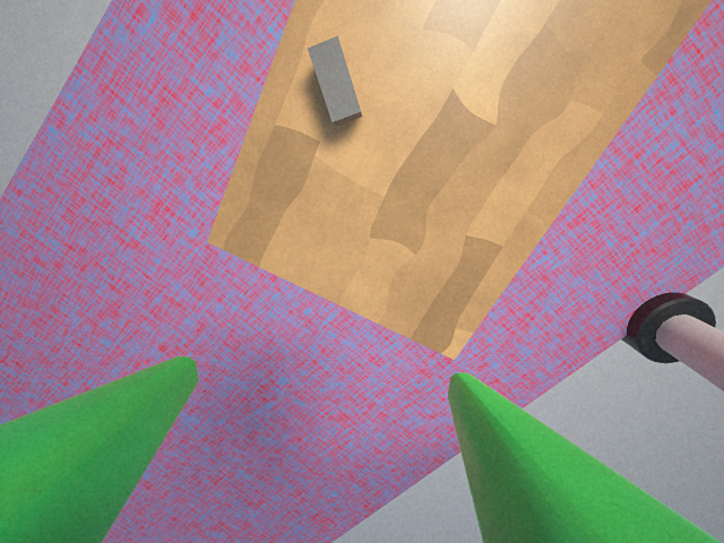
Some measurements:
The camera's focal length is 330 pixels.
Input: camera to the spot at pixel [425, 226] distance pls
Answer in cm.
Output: 38.8 centimetres
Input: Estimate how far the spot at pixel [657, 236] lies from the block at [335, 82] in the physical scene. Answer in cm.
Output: 39.9 centimetres
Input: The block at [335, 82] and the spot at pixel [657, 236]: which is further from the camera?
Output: the spot at pixel [657, 236]
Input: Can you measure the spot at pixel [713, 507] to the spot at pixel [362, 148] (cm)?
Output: 261.7 centimetres
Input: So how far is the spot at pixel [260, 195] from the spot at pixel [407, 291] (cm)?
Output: 21.0 centimetres
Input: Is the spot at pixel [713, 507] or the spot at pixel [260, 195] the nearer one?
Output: the spot at pixel [260, 195]
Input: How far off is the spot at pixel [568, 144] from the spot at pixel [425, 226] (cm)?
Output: 17.2 centimetres
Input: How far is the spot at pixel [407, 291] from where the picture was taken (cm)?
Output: 41.5 centimetres
